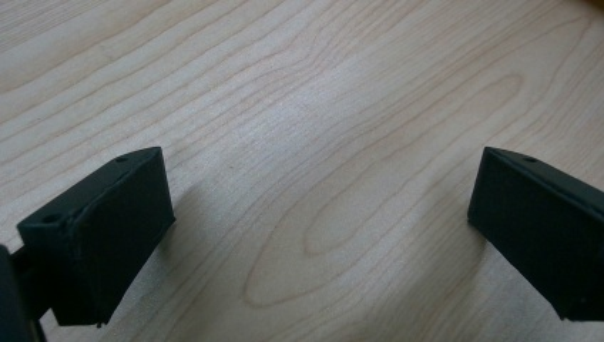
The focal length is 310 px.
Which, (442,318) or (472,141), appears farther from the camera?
(472,141)

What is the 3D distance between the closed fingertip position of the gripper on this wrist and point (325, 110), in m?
0.019

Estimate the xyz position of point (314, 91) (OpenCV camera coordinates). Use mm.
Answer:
(4, -30, 117)

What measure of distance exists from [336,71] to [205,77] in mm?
51

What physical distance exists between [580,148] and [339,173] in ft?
0.288

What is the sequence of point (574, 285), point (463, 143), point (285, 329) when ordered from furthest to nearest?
point (463, 143)
point (285, 329)
point (574, 285)

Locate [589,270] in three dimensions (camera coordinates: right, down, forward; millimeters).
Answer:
(54, 18, 57)

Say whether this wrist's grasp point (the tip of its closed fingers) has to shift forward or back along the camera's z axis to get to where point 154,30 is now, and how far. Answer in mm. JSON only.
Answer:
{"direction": "forward", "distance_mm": 18}

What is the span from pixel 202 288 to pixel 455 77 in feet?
0.388

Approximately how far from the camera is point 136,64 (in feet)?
0.393

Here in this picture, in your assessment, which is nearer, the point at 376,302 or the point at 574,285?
the point at 574,285

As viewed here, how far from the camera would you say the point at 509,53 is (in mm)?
126

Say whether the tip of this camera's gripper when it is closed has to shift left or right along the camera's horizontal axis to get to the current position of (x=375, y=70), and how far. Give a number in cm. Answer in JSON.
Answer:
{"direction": "right", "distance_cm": 2.4}

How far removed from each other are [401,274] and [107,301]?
0.251ft

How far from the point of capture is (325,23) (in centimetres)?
12.9

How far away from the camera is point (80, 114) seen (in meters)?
0.111

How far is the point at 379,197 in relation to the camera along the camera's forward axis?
103mm

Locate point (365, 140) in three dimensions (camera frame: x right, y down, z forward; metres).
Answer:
(0.022, -0.011, 0.110)

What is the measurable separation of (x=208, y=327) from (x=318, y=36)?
11.2 cm

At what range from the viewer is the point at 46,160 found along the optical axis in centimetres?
10.5

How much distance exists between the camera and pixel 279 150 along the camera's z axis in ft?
0.355

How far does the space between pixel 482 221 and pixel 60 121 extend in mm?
144

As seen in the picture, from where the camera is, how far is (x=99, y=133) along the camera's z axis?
0.109m

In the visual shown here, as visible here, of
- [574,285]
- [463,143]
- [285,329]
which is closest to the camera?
[574,285]

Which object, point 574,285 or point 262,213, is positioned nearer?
point 574,285

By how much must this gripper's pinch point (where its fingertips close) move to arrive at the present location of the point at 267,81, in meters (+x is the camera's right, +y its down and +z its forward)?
(-0.018, -0.029, 0.010)

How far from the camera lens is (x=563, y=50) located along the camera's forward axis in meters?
0.127
